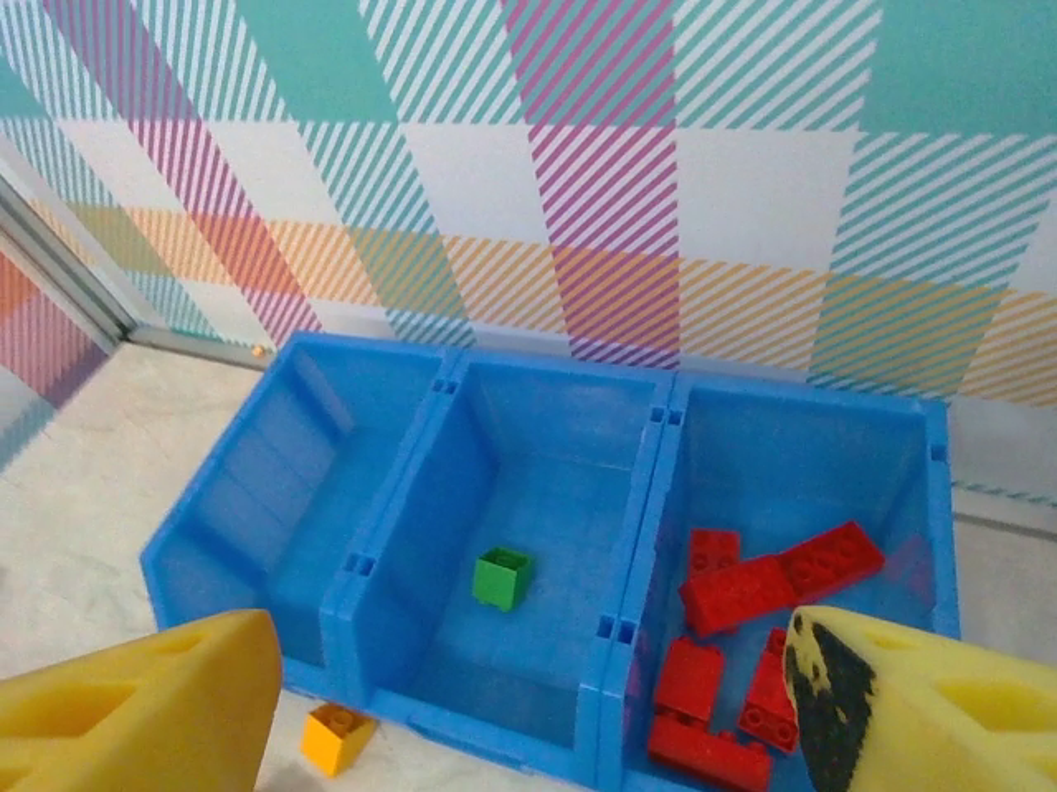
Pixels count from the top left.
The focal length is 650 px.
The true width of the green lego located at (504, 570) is 3.7 centimeters.
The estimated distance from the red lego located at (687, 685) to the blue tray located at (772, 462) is 15.5 centimeters.
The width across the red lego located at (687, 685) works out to 3.3 centimeters.
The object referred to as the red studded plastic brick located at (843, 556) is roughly 5.7 centimeters long.
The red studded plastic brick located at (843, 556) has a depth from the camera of 41.2 centimeters.
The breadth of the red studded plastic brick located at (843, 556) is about 3.4 centimeters.
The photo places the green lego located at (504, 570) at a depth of 44.1 centimeters.
